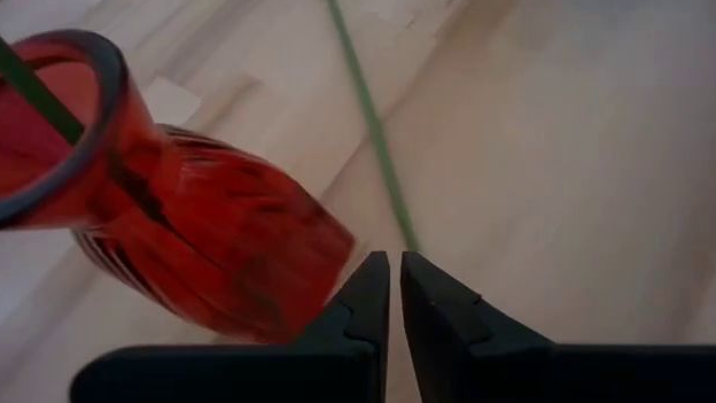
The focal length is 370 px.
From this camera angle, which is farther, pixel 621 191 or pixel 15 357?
pixel 15 357

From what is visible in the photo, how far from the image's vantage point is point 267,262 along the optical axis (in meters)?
0.118

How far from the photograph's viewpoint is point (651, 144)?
148mm

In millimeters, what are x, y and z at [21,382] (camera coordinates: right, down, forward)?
(-145, 78, 160)

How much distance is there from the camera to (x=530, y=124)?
0.161m

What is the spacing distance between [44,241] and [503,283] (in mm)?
218

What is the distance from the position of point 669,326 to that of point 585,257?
33 millimetres

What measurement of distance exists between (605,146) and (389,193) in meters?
0.091

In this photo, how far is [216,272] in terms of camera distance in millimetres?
105

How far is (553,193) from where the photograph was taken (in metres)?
0.147

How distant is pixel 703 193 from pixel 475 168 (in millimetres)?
84

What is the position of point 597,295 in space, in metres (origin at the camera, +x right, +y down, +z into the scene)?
(0.086, 0.034, 0.130)

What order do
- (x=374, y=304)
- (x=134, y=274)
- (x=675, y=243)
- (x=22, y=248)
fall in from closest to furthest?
(x=374, y=304), (x=134, y=274), (x=675, y=243), (x=22, y=248)

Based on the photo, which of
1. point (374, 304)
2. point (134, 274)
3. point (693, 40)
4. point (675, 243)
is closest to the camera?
point (374, 304)

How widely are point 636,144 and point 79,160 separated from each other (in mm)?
186

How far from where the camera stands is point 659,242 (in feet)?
0.437

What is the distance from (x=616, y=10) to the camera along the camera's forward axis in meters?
0.175

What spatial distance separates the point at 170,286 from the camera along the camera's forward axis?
9.9 cm

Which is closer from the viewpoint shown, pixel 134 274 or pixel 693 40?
pixel 134 274

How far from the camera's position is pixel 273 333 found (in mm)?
125

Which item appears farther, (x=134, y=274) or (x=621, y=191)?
(x=621, y=191)

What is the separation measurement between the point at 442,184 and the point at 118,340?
0.506ft

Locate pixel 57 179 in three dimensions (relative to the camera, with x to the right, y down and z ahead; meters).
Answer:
(-0.061, -0.004, 0.075)
